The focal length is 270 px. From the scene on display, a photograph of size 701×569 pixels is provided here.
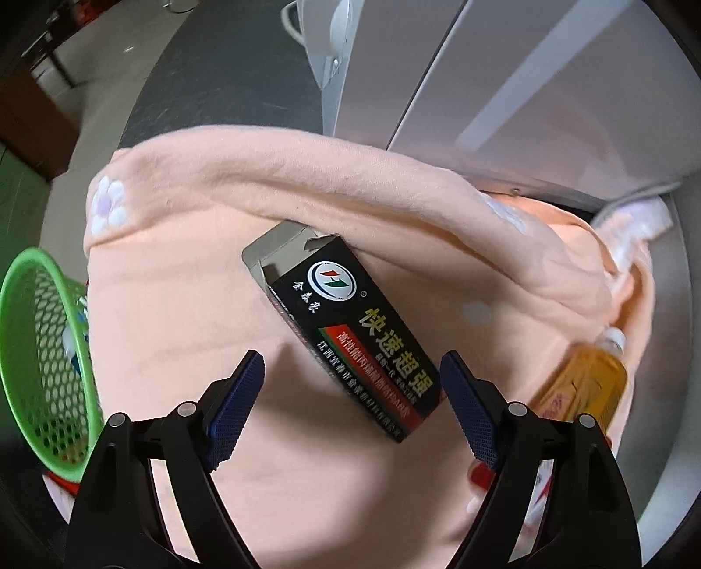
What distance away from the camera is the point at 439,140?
0.385 ft

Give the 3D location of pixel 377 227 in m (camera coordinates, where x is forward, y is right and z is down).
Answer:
(0.153, 0.014, -0.031)

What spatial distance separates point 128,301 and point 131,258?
0.092 feet

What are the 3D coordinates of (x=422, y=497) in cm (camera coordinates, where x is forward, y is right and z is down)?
(14.7, 5.1, 15.9)

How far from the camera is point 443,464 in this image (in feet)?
0.505

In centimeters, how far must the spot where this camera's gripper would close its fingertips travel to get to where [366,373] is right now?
1.5

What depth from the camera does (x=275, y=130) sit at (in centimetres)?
11.8

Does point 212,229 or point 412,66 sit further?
point 212,229

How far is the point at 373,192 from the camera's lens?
5.06 inches

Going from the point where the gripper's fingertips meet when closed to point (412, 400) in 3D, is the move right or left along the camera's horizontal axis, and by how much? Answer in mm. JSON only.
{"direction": "right", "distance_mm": 34}

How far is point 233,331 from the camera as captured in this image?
0.141 meters

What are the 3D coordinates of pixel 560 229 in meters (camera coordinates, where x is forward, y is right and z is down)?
(0.179, 0.178, -0.045)

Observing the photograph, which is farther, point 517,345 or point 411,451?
point 517,345

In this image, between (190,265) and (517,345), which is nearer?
(190,265)

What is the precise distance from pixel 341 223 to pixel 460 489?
21.7cm

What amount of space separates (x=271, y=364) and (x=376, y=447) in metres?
0.084

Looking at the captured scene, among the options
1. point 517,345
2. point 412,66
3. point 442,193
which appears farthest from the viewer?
point 517,345

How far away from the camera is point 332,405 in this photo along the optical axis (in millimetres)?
146

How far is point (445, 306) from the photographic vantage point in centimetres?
16.9

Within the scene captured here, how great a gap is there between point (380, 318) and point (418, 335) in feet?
0.119

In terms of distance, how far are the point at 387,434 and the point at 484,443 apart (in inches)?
3.69

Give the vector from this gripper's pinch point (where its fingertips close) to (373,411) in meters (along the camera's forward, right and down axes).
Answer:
(0.004, 0.011, 0.035)

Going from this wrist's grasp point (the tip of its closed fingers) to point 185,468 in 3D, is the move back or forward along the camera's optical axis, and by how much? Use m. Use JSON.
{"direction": "back", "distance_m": 0.084}

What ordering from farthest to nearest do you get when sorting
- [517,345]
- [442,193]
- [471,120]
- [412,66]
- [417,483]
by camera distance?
[517,345] > [417,483] > [442,193] > [471,120] > [412,66]

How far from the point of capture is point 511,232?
5.41 inches

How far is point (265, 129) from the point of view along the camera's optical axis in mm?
118

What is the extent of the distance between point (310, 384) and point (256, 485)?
0.271 ft
